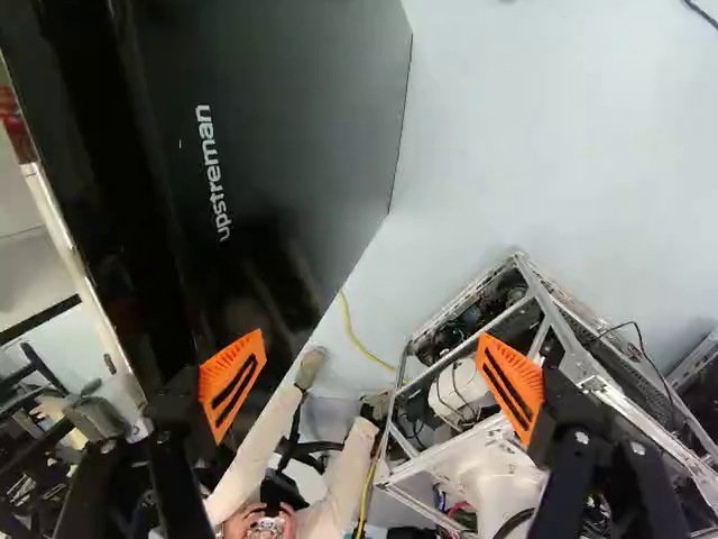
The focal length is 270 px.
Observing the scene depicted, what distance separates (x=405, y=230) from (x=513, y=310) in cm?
42.8

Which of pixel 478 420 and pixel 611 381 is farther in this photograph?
pixel 478 420

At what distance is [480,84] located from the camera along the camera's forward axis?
2.225 feet

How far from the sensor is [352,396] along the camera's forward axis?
1394 mm

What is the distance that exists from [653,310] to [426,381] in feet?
2.591

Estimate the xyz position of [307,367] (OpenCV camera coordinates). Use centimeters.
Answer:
(-28.2, 39.6, 122.5)

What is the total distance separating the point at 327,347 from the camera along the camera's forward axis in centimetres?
125.4

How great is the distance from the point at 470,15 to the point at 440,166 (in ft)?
1.120

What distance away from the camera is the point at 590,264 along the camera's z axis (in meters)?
0.828

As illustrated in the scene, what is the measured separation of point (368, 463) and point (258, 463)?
1.518 ft

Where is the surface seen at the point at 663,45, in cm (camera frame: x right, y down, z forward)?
(66.8, -53.7, 56.2)

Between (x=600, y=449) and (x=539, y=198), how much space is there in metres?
0.837

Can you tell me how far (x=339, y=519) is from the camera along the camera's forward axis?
3.082 feet

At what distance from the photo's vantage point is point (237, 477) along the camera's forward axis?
826 mm

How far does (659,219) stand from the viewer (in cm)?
73.0

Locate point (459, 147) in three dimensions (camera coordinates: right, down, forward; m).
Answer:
(0.254, -0.377, 0.755)

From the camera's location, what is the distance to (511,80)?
2.172ft

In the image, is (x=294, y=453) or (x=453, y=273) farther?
(x=294, y=453)

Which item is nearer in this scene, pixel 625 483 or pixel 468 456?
pixel 625 483

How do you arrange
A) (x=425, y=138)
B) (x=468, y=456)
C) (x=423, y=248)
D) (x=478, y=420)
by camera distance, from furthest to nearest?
(x=423, y=248) > (x=425, y=138) > (x=478, y=420) > (x=468, y=456)

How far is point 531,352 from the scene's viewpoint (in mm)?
490

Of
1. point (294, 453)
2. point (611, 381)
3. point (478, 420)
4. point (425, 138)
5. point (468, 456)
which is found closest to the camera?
point (611, 381)

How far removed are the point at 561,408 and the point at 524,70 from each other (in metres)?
0.837
